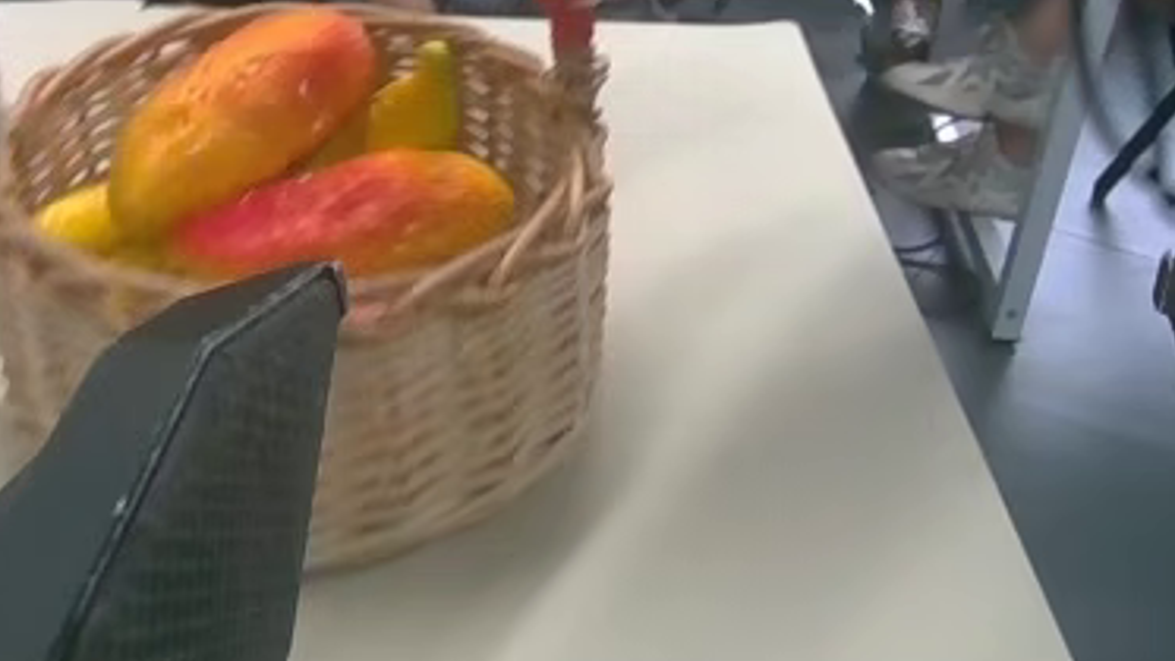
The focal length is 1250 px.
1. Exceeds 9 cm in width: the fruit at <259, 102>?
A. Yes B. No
B
